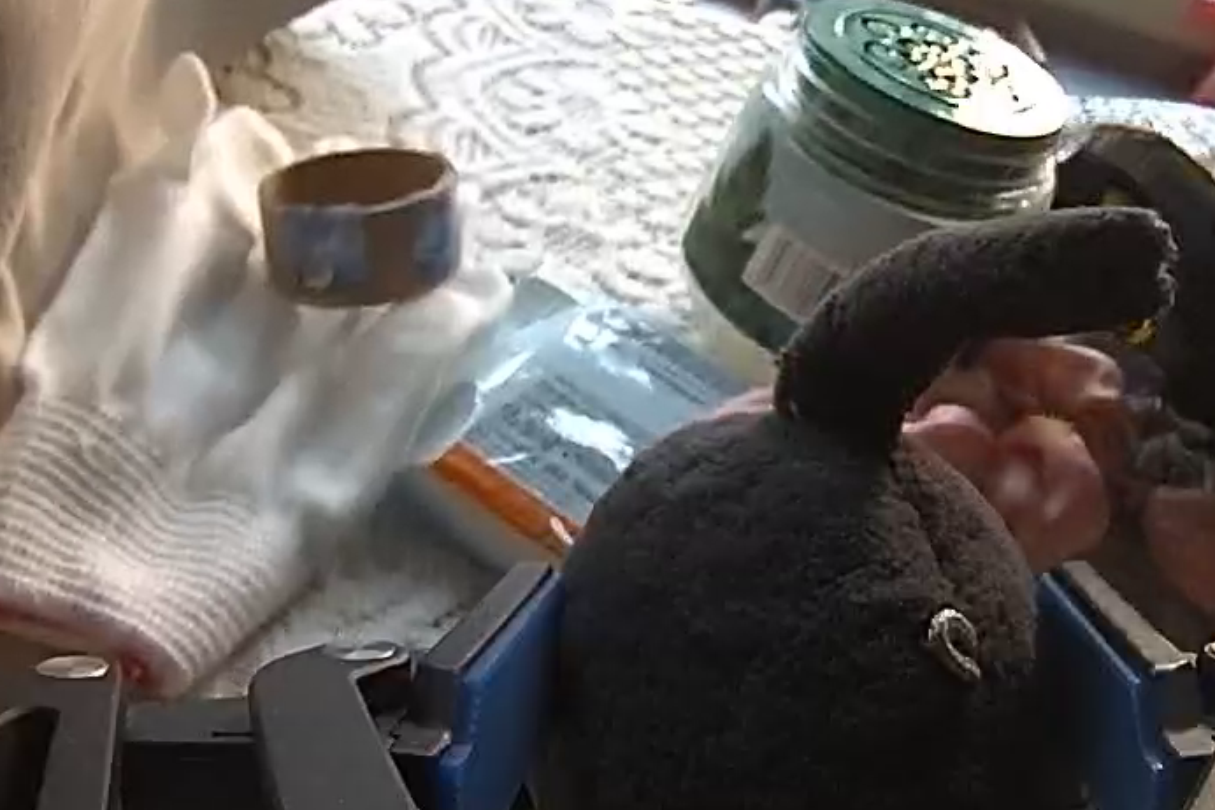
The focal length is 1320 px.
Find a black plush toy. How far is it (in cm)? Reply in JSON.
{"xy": [810, 677], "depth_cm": 11.2}
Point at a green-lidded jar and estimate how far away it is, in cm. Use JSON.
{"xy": [880, 167], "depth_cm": 28.4}
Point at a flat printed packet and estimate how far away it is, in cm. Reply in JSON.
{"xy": [555, 405], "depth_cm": 26.3}
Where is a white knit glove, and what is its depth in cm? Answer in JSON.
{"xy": [178, 466], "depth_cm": 21.5}
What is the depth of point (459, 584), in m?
0.235
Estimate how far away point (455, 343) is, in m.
0.261
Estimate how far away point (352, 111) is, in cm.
35.9
